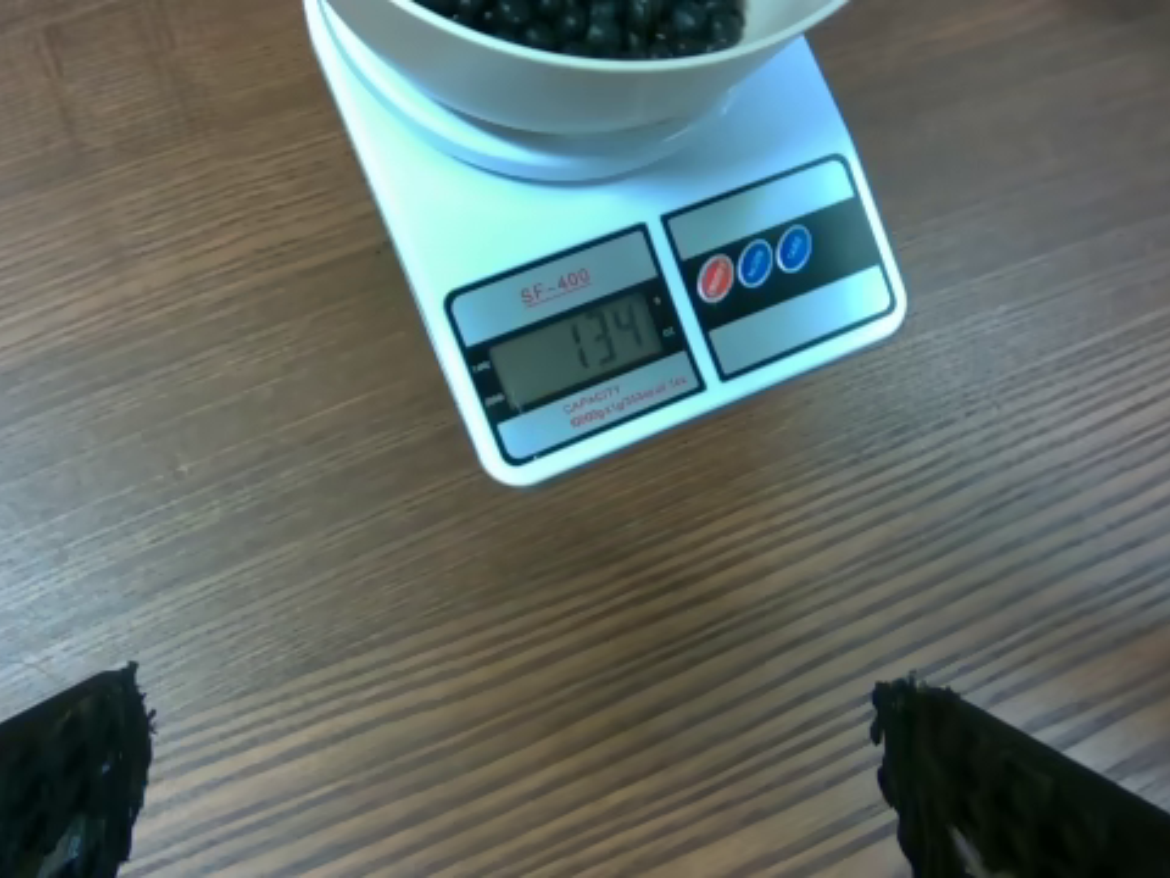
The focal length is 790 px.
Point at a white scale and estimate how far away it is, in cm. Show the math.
Position in the image: (637, 293)
Endpoints: (398, 251), (821, 82)
Span in pixels = sqrt((821 - 398)**2 + (251 - 82)**2) = 456 px
Real span ~ 14.9 cm
Distance = focal length * real span / span in pixels = 790 * 14.9 / 456 = 25.8 cm
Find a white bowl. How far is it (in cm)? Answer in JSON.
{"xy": [544, 93], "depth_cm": 17.5}
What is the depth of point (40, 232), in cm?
24.1
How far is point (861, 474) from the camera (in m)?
0.270
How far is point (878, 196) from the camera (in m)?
0.282
